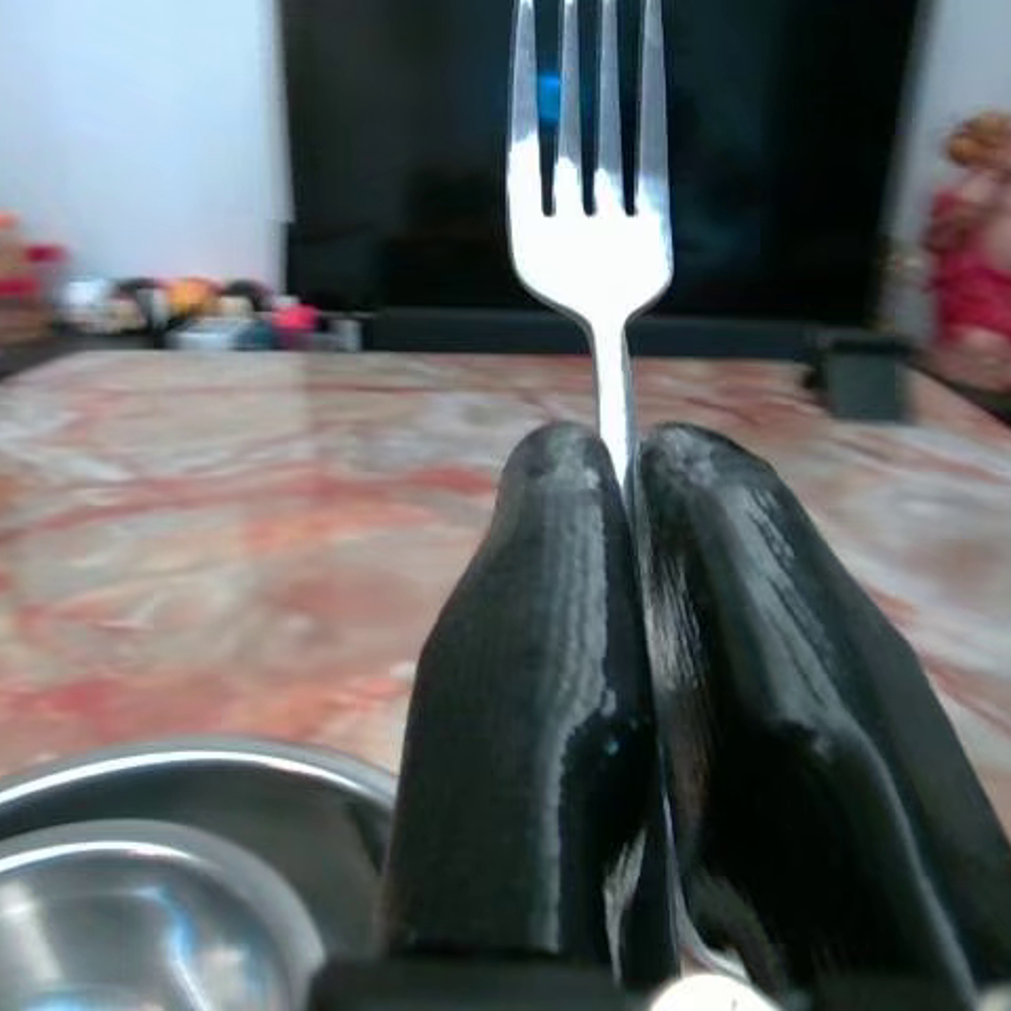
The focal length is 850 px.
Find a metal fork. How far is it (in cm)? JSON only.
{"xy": [601, 264], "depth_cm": 11.5}
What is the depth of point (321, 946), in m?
0.170
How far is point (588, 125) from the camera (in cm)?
12.2
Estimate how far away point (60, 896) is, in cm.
18.6
